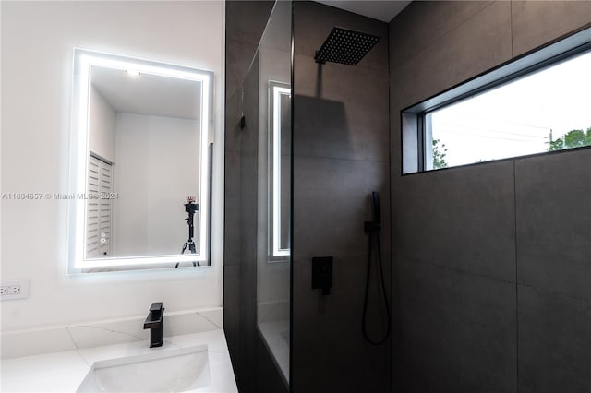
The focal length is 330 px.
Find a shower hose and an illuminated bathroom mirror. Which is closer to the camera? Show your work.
Shower hose: at (383, 288), depth ≈ 182.9 cm
Illuminated bathroom mirror: at (138, 163), depth ≈ 139.2 cm
Compare the depths: 139.2 < 182.9
Closer: illuminated bathroom mirror
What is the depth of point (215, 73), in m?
1.49
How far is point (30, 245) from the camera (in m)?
1.25
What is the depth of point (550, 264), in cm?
111.9
